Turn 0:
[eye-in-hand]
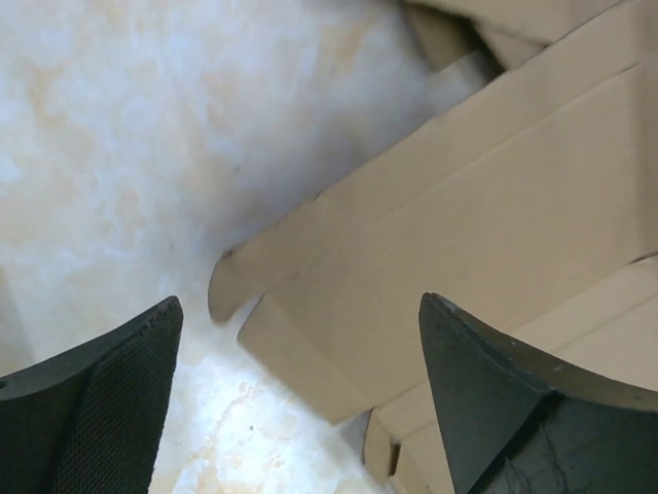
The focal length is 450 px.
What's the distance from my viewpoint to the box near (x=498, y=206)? 8.4 inches
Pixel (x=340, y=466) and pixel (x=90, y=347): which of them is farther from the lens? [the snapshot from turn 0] Pixel (x=340, y=466)
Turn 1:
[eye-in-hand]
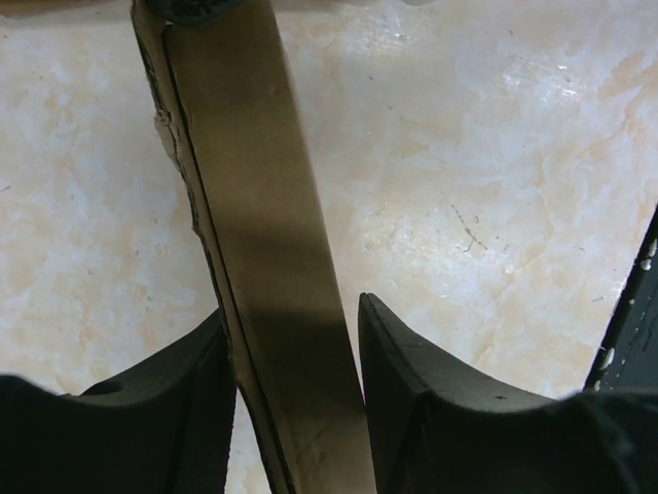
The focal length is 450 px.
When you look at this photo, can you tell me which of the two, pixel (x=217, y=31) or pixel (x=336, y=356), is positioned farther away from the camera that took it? Pixel (x=336, y=356)
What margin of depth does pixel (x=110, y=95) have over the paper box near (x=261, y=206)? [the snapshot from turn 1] 4.8 inches
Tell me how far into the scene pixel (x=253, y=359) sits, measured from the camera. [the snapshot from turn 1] 4.8 inches
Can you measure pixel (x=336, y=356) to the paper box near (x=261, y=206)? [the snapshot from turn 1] 1.9 inches
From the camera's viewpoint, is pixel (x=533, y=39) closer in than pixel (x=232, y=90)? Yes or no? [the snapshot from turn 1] No
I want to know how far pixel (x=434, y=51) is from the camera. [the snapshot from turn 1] 9.4 inches
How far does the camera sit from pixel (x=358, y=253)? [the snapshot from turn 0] 8.3 inches
